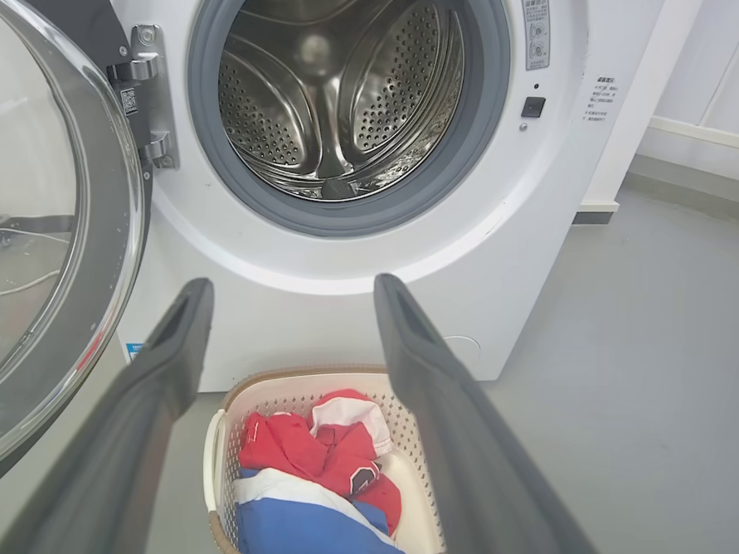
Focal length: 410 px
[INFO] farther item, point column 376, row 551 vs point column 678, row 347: Point column 678, row 347.
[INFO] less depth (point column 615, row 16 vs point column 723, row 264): Point column 615, row 16.
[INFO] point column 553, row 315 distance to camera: 97.3 cm.
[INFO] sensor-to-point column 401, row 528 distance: 54.6 cm.
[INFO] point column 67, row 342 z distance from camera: 28.9 cm.
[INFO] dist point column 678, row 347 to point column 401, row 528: 73.0 cm.
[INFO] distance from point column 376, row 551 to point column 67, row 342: 35.5 cm.
